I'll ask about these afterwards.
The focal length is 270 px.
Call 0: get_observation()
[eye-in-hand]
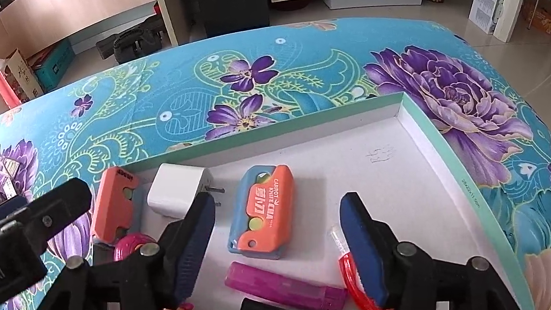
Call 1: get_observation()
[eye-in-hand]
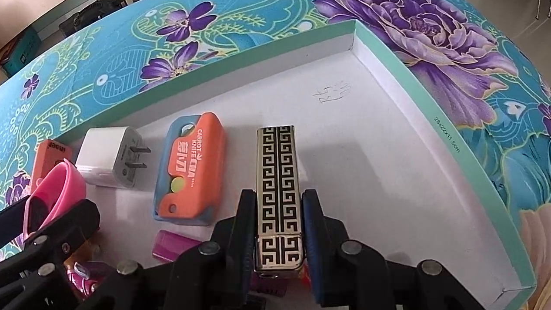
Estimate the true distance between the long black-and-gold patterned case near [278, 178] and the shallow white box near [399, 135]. approximately 99 mm
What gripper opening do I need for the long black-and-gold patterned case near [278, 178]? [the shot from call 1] approximately 18 mm
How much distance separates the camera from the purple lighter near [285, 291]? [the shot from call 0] approximately 149 mm
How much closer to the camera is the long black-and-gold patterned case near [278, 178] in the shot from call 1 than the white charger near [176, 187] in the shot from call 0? 75 mm
